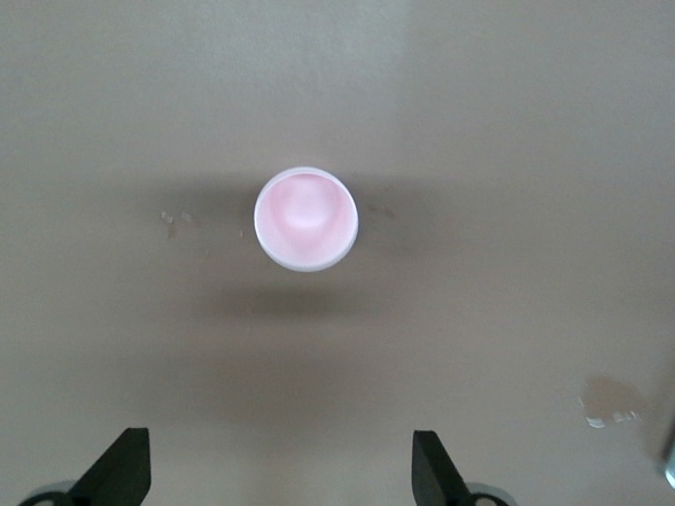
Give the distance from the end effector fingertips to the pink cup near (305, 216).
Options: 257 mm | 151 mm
257 mm
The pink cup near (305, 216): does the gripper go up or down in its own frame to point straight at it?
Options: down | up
up
